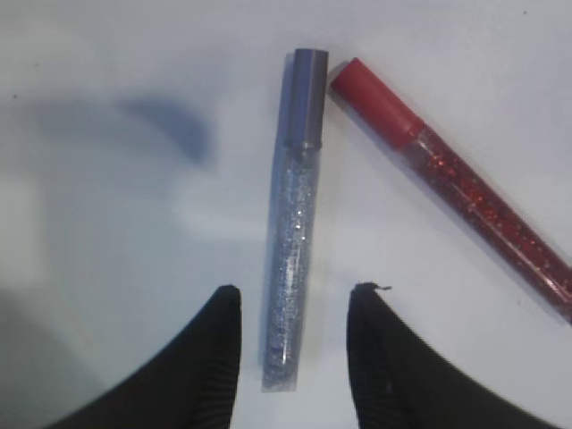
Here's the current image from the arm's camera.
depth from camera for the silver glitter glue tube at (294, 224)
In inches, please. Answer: around 6.3 in
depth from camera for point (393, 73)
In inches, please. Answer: around 6.1 in
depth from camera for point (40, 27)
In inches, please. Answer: around 6.3 in
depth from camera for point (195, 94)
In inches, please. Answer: around 6.3 in
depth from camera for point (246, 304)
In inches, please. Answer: around 7.0 in
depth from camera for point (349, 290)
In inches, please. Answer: around 6.8 in
